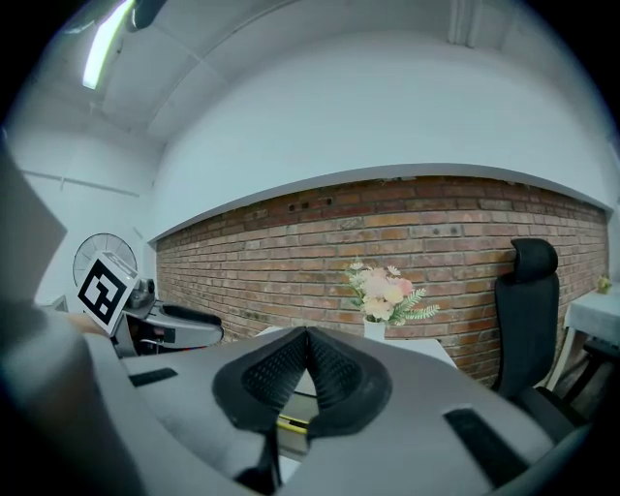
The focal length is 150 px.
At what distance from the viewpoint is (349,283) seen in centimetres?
58.9

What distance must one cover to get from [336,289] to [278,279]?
290 mm

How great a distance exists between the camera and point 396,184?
537 millimetres

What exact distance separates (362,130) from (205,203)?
93.4cm

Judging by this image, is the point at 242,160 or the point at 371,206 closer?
the point at 371,206

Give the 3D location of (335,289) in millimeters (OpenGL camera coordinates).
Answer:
(105, -170, -608)

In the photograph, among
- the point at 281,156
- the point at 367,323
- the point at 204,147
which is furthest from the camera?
the point at 204,147

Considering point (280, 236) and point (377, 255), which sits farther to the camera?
point (280, 236)

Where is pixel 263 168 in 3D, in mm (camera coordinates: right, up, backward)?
(-227, 385, -623)

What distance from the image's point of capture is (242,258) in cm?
80.5

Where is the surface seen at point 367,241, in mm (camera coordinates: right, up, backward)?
(230, 31, -573)

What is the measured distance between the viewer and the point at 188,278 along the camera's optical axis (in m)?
1.047

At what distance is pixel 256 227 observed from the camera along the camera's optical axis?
0.780m

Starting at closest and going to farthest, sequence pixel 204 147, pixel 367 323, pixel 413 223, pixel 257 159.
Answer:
pixel 367 323 < pixel 413 223 < pixel 257 159 < pixel 204 147

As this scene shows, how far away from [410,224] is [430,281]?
0.786 ft

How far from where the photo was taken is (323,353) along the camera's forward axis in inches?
3.27

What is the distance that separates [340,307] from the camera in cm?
59.5

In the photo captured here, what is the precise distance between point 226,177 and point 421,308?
1150 mm

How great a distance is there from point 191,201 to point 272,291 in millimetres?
894

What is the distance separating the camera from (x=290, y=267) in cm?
69.1

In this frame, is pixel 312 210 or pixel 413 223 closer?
pixel 413 223

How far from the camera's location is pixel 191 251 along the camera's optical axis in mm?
1042

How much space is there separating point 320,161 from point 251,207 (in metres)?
0.486
